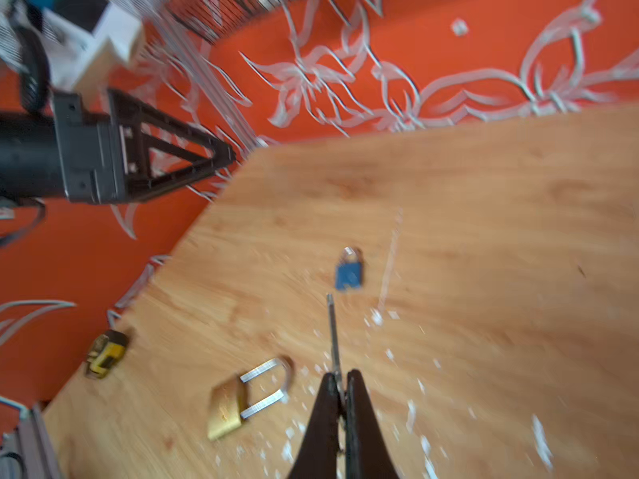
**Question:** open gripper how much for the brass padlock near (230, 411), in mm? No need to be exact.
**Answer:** About 51mm

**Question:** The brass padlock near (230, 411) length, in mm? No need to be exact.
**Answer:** About 114mm

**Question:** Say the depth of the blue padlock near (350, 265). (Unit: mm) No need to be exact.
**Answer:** About 380mm

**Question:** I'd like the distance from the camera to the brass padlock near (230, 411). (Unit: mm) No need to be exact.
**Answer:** About 323mm

